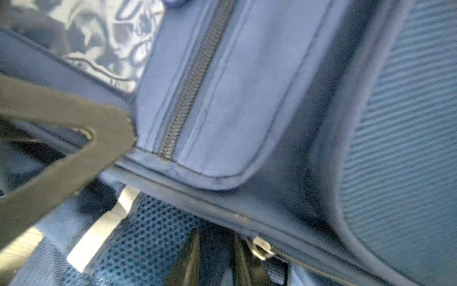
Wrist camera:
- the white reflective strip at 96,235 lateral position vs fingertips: 2.5 inches to the left.
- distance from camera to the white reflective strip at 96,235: 3.3 inches.
